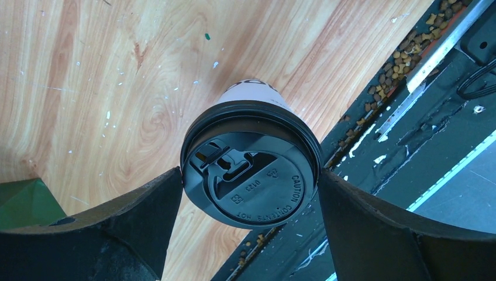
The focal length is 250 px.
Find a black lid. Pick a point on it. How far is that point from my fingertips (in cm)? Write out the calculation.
Where the fingertips would meet: at (250, 172), depth ≈ 14.9 cm
Black lid: at (250, 157), depth ≈ 14.3 cm
Forward = object depth - fingertip depth = 14.3 - 14.9 = -0.6 cm
Right of the fingertips ≈ 0.0 cm
Down from the fingertips ≈ -0.9 cm
Total distance = sqrt(forward^2 + right^2 + down^2) = sqrt((-0.6)^2 + 0.0^2 + (-0.9)^2) = 1.1 cm
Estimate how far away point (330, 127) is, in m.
0.269
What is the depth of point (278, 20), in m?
0.220
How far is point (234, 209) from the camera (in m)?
0.161
